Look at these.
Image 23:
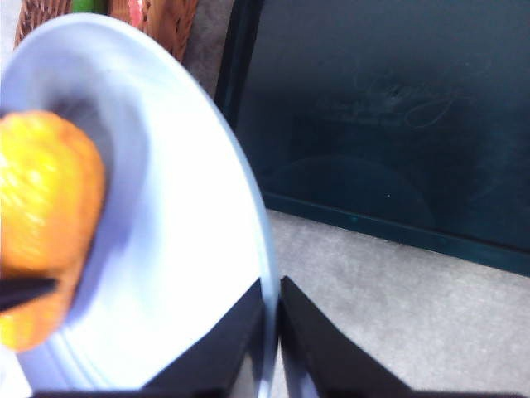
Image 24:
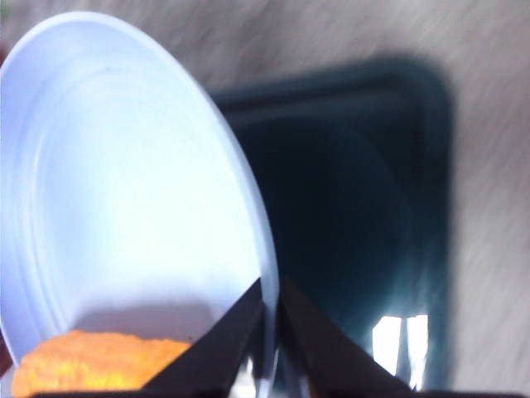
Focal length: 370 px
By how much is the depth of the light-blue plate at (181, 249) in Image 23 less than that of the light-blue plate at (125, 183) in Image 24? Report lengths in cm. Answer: 2.3 cm
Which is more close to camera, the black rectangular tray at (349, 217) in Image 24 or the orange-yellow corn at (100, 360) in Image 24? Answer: The orange-yellow corn
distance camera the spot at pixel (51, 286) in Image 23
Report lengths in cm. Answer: 16.4 cm
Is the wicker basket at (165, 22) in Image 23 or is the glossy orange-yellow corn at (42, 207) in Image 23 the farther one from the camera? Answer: The wicker basket
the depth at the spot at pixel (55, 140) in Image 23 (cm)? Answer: 15.2 cm
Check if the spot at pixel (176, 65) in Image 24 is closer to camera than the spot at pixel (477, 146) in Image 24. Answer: Yes
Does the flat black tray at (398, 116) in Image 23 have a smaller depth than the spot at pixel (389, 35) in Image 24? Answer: No
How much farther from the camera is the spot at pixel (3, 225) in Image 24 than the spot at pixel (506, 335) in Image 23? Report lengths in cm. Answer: 2.9 cm
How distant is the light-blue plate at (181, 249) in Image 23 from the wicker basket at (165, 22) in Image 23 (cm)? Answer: 19.3 cm
